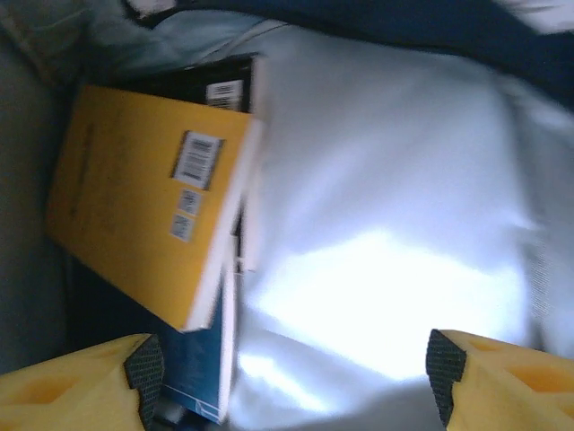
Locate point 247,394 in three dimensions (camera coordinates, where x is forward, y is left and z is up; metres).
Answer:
(0.245, 0.030, -0.126)

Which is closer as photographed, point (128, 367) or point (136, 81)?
point (128, 367)

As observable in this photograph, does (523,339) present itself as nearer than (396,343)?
Yes

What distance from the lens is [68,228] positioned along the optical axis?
30.2cm

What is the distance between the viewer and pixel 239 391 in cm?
24.7

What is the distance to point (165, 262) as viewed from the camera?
23.7cm

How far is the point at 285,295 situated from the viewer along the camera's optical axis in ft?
0.753

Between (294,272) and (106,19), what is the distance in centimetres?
25.9

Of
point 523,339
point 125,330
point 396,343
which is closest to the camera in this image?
point 523,339

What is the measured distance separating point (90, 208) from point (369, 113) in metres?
0.234

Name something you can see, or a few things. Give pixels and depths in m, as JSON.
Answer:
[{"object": "blue book", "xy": [193, 358], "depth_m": 0.245}, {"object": "yellow book", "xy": [143, 207], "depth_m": 0.252}]

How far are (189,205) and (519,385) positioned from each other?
20.1 centimetres

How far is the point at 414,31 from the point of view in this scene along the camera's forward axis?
0.187 m

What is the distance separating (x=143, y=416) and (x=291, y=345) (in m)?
0.158

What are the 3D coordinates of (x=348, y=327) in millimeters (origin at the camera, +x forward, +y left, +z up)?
(215, -36, -69)

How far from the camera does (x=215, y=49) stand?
255 millimetres

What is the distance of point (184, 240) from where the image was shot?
0.751 ft

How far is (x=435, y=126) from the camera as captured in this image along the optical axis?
189 mm
